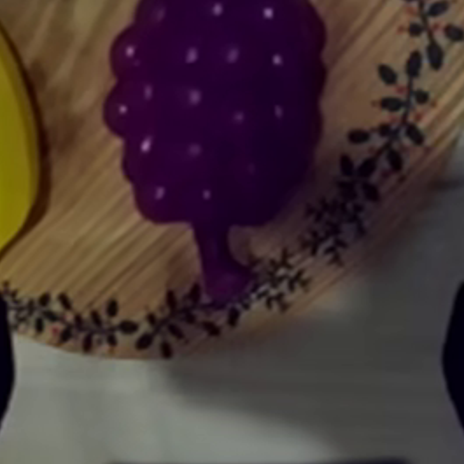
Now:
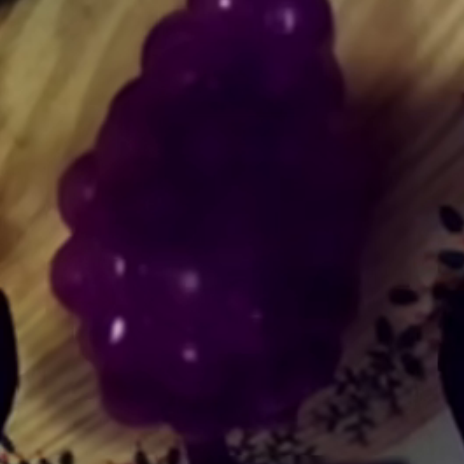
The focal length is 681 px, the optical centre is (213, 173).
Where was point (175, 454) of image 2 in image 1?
[197, 290]
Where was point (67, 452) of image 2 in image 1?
[113, 301]
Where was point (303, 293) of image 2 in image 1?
[270, 104]
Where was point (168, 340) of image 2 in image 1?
[181, 139]
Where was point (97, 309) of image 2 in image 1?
[133, 126]
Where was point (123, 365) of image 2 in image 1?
[151, 166]
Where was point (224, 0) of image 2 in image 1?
out of view
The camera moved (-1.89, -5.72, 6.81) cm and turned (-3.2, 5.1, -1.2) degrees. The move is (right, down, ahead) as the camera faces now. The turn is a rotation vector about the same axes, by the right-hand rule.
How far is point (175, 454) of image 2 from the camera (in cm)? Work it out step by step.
Same point in image 1: (197, 290)
Lens distortion: too large to triangulate
Depth by eye: about 20.1 cm
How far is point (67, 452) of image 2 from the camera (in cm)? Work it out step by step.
Same point in image 1: (113, 301)
Lens distortion: too large to triangulate
Depth by eye: about 21.2 cm
